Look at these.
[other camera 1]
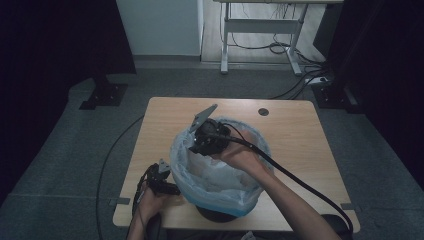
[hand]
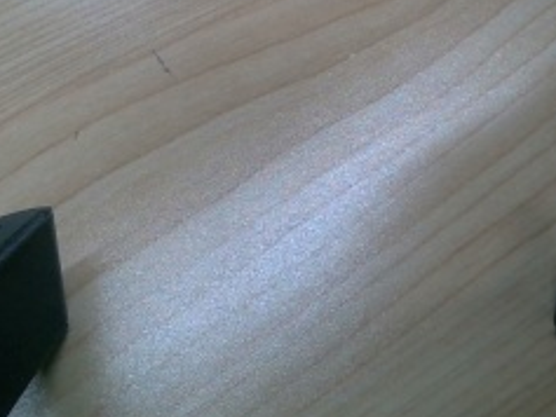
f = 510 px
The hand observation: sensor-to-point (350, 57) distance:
5.1 inches.
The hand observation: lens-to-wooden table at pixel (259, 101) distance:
4.8 inches.
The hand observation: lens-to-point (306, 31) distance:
5.2 inches.
